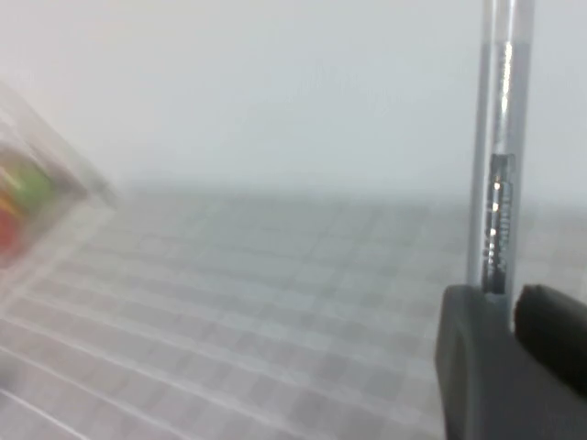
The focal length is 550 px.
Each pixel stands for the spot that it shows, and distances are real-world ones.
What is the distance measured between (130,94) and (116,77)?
0.027 metres

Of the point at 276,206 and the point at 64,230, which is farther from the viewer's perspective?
the point at 64,230

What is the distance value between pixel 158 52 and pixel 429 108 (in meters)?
0.318

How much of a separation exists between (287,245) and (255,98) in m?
0.164

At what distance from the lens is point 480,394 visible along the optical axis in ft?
0.258

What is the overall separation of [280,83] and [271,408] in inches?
12.68

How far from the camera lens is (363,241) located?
0.561 meters

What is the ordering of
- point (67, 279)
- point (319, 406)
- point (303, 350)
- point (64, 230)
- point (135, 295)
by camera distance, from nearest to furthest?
1. point (319, 406)
2. point (303, 350)
3. point (135, 295)
4. point (67, 279)
5. point (64, 230)

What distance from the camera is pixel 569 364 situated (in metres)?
0.089

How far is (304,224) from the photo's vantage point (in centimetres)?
62.4

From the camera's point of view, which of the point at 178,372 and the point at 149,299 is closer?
the point at 178,372

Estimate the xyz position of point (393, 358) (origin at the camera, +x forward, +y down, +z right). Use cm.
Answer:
(42.6, 10.2, 8.2)

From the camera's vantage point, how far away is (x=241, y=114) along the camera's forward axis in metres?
0.631

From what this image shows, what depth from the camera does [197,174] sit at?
75.1 centimetres

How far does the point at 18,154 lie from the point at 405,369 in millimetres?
743

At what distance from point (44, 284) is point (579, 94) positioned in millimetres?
632

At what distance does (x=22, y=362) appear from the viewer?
1.936 feet

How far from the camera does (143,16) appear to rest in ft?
1.994

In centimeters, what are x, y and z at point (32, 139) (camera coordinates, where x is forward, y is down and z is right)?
(90.0, -14.0, -40.8)

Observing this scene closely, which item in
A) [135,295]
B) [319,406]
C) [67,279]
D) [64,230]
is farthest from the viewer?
[64,230]

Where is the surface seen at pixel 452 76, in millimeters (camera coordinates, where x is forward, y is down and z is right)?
(473, -127, 141)

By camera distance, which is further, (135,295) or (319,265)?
(135,295)

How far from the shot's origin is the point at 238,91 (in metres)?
0.609
